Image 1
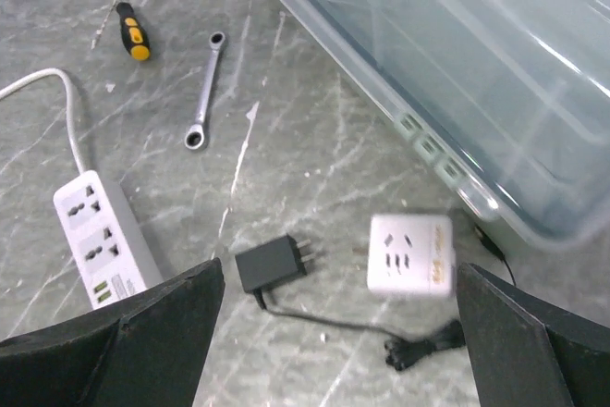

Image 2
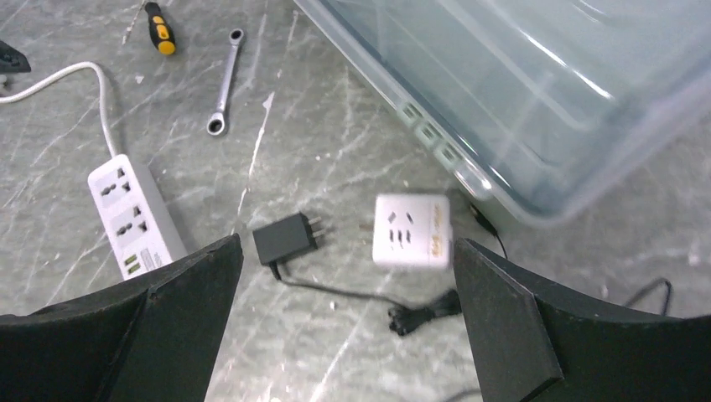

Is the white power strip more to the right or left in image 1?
Left.
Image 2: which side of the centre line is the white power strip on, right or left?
Left.
